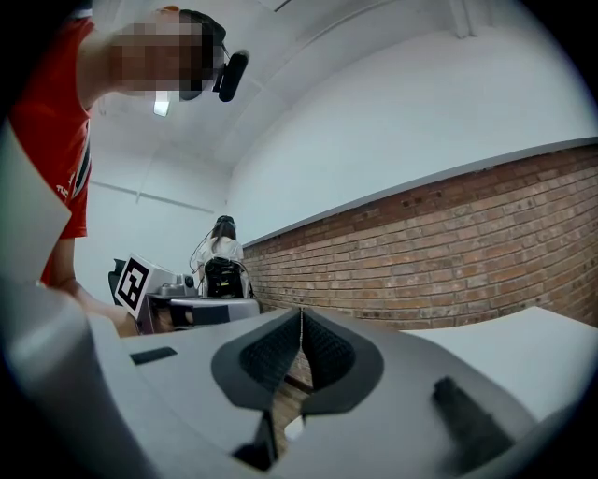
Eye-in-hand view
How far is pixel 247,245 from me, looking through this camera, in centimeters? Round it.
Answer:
That's 174 cm.
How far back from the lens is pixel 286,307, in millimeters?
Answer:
I'd estimate 1204 mm.
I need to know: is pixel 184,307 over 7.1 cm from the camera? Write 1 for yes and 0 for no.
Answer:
1
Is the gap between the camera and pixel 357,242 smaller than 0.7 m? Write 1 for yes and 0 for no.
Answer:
0
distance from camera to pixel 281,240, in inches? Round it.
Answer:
Pixel 281,240 sits about 55 in away.
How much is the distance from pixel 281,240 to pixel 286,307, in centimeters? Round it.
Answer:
Just about 63 cm.
